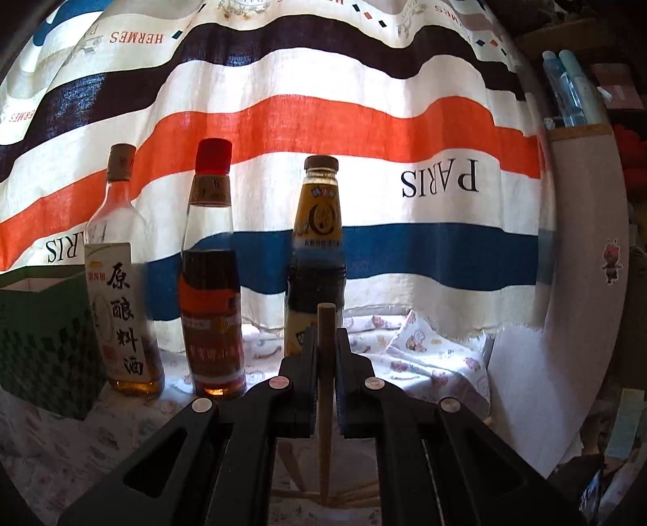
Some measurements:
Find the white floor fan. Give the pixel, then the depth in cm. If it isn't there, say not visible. not visible
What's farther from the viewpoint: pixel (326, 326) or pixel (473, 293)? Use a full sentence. Of the two, pixel (326, 326) and pixel (473, 293), the farther is pixel (473, 293).
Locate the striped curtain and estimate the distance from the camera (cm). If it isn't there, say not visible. (323, 101), 21.9 cm
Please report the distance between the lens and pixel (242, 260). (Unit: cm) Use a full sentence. Pixel (242, 260) lies at roughly 25.0 cm from the camera.
